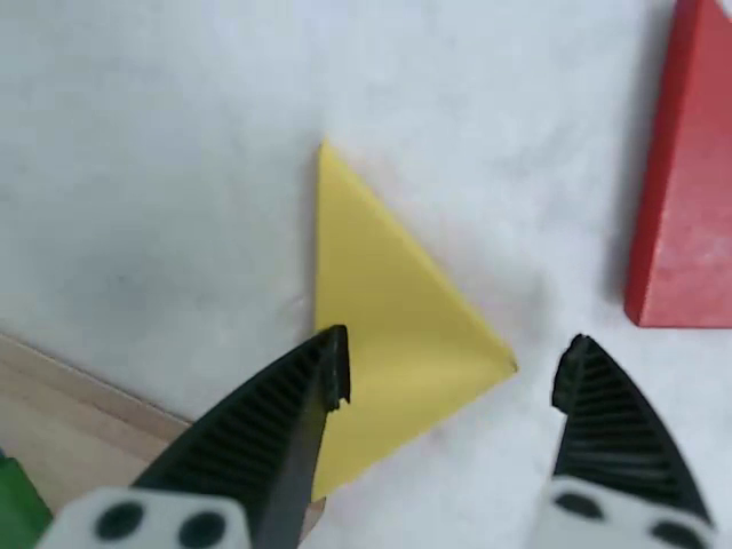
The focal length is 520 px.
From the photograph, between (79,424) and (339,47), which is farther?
(79,424)

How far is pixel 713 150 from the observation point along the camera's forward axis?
0.336 feet

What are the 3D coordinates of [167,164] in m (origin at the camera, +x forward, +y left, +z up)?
(0.120, 0.044, 0.024)

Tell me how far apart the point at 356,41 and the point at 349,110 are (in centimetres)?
1.3

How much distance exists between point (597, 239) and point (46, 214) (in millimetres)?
131

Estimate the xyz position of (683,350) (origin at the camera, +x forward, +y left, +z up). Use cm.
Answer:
(12.6, -7.8, -2.0)

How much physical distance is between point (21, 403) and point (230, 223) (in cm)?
8.5

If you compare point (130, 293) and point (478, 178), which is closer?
point (478, 178)

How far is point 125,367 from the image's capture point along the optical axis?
0.14 metres

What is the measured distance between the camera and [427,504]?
153mm

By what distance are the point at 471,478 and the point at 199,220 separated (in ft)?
0.34

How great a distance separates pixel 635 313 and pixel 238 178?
0.10m

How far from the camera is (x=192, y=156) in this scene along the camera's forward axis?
0.12 metres

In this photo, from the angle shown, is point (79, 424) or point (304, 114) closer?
point (304, 114)

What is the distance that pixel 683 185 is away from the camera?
0.342 ft

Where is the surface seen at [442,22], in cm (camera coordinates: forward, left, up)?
(10.3, -1.6, 4.9)

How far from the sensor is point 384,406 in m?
0.13

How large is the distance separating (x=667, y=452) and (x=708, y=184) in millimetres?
54

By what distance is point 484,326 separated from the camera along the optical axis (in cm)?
12.3

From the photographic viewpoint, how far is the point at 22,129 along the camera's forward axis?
0.12m

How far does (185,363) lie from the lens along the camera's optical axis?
14.1 cm
